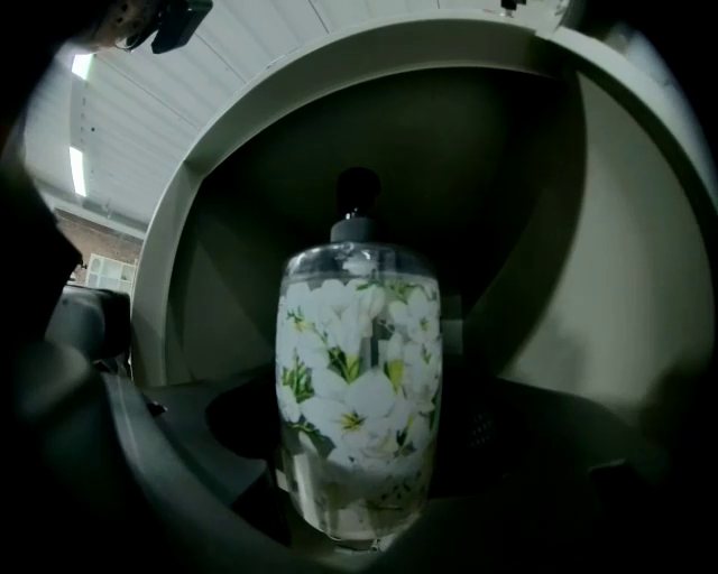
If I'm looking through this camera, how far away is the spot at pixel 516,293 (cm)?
Estimated at 13.5 cm.
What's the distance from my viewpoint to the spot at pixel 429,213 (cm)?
Depth: 21.9 cm.
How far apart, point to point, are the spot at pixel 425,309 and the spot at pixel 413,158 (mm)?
About 150 mm.
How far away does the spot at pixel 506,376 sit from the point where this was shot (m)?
The spot at pixel 506,376 sits about 0.141 m away.
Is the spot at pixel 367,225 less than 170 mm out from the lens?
Yes.
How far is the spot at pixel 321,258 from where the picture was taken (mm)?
Roughly 60 mm.
